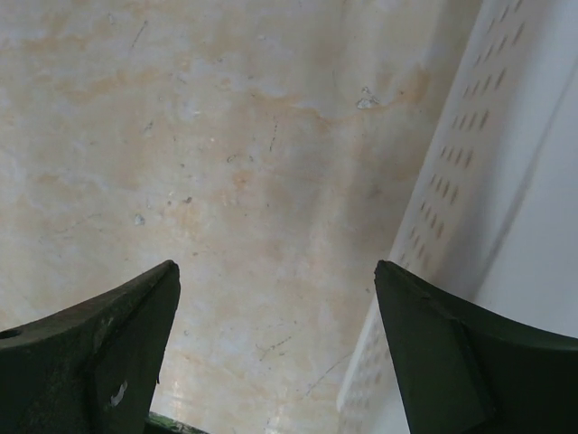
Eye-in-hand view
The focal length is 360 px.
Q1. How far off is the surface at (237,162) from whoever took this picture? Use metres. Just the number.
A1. 0.221

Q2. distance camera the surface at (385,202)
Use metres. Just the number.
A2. 0.204

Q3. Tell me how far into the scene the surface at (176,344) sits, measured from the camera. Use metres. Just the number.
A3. 0.268

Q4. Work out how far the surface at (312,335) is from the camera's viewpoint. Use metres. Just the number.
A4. 0.237

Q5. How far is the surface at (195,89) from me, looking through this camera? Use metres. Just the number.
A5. 0.216

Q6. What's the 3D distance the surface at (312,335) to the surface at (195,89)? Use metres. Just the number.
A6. 0.175

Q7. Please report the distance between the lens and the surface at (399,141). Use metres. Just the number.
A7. 0.194

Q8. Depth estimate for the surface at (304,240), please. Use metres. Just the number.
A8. 0.222

